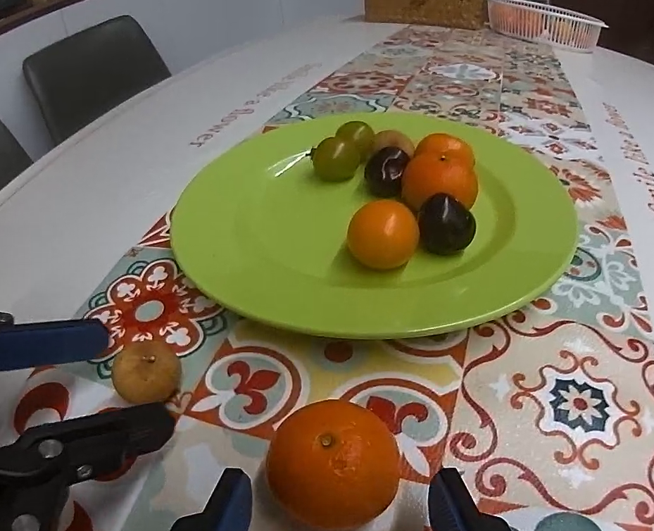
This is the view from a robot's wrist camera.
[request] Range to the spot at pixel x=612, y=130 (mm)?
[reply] Its depth is about 359mm.
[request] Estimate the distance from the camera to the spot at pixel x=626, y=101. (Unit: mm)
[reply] Somewhere near 452mm.
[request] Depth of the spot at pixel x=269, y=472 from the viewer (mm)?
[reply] Roughly 112mm from the viewpoint.
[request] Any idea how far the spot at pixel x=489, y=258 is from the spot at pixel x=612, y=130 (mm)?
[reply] My estimate is 304mm.
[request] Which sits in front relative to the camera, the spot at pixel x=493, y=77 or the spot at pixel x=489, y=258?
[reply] The spot at pixel x=489, y=258 is the nearer one.
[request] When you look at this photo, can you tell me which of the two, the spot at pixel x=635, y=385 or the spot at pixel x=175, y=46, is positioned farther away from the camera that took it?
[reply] The spot at pixel x=175, y=46 is farther.
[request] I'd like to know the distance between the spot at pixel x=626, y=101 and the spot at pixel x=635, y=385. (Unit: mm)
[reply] Approximately 494mm.
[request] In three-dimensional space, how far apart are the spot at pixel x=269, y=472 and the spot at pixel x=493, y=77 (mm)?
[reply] Somewhere around 514mm.
